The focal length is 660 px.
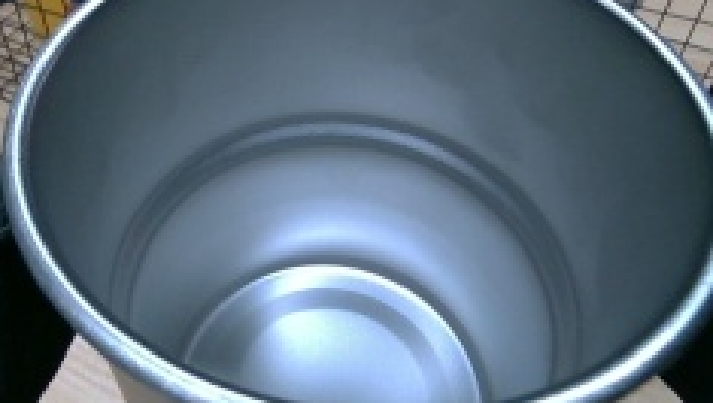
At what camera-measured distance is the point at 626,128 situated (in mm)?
83

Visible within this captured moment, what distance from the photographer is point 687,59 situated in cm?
35.5

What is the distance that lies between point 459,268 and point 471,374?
0.66 inches

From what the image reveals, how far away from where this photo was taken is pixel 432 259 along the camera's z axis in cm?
11.5

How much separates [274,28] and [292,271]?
46mm

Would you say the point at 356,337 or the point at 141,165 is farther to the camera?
the point at 356,337

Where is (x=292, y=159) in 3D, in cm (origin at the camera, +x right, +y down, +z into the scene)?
(-1.1, -0.7, 10.8)

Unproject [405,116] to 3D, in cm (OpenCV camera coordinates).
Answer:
(0.7, -1.3, 10.4)

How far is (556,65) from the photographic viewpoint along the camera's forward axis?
89mm

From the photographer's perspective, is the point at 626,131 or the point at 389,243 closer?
the point at 626,131

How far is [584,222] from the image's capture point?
0.09 meters

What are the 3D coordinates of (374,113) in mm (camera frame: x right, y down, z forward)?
(3, -14, 104)

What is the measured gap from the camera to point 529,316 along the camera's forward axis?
10.2 centimetres

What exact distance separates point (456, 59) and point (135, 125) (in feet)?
0.15

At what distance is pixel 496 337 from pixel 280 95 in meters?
0.05

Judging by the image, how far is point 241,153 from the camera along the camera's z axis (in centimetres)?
10.2

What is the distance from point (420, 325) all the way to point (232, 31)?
5.9 centimetres

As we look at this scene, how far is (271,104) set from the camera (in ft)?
0.33

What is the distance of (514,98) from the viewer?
3.74 inches

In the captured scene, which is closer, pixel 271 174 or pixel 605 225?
pixel 605 225
